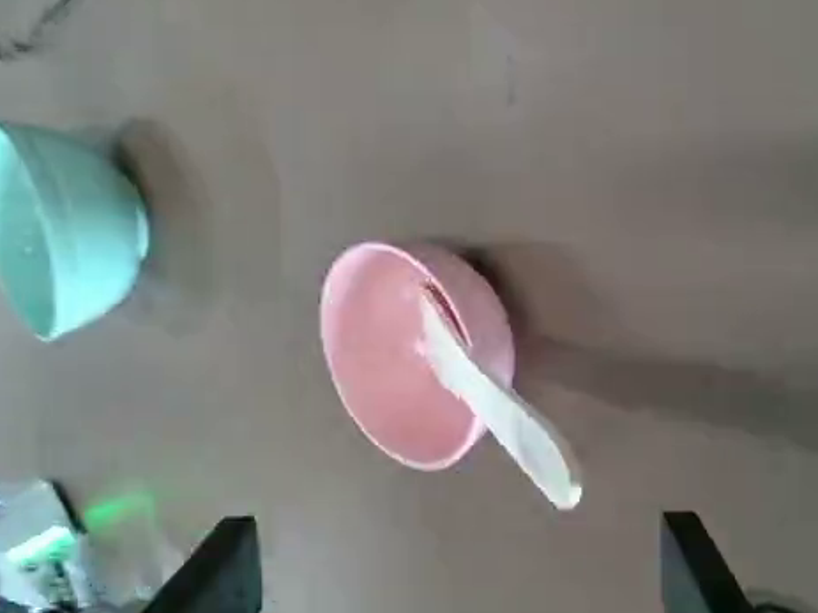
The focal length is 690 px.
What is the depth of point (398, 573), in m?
0.500
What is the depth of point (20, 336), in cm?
107.2
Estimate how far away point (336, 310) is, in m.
0.380
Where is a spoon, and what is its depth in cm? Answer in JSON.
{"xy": [527, 435], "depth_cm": 23.7}
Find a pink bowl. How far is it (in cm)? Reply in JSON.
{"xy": [389, 389], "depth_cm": 39.0}
